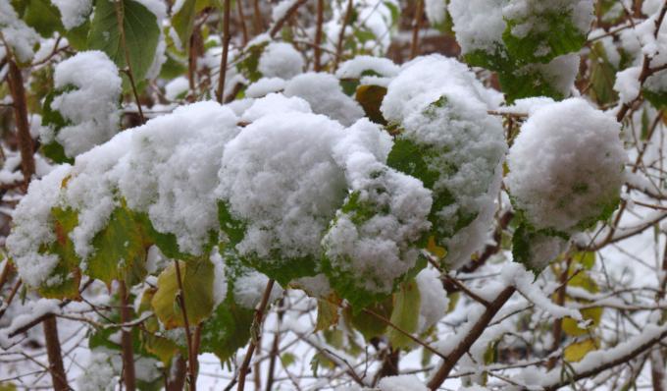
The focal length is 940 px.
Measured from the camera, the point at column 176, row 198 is 384 millimetres away.
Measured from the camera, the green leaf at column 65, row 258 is 438 millimetres away.
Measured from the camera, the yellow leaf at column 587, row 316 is 801 millimetres away.
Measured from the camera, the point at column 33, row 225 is 433 millimetres away.
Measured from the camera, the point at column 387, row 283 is 351 millimetres away.
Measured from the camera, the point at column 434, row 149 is 361 millimetres away.
